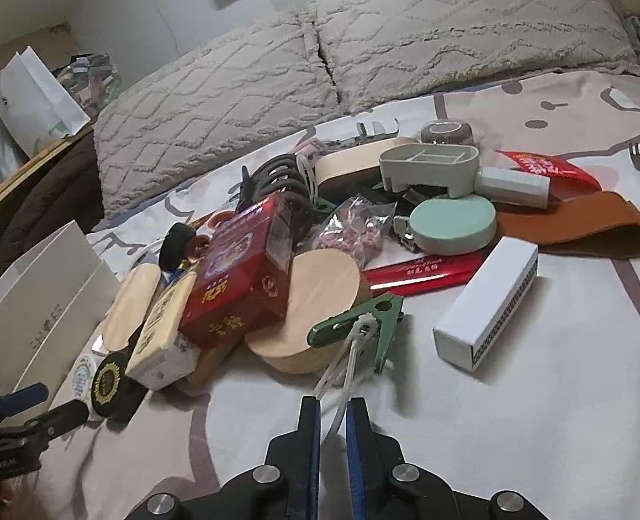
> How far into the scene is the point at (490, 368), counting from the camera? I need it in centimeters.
Depth: 11.6 cm.
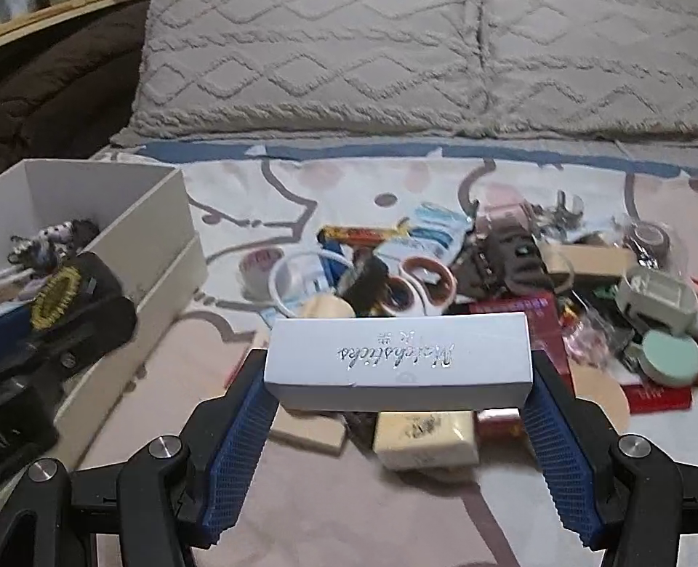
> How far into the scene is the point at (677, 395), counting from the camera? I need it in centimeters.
Depth: 23.6 cm.
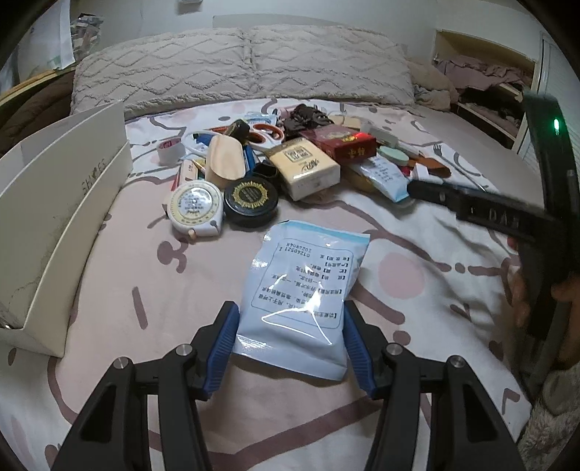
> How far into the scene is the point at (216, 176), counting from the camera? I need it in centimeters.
Depth: 20.7 cm.
